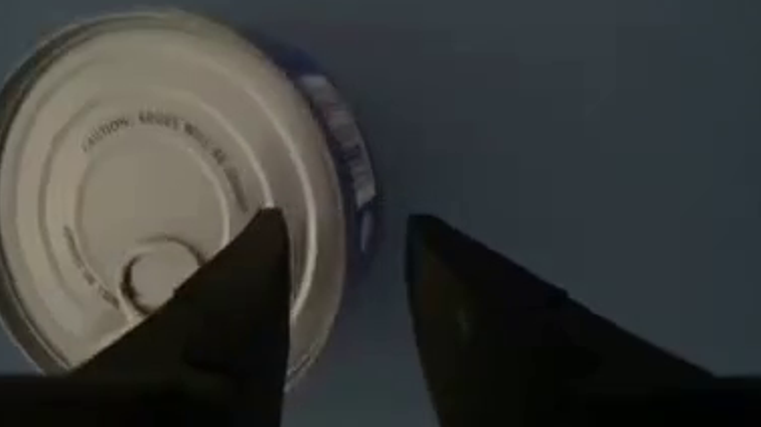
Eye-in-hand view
The lateral and vertical move bringing the gripper in line with the tin near (170, 125) is 3 cm left and 2 cm up.
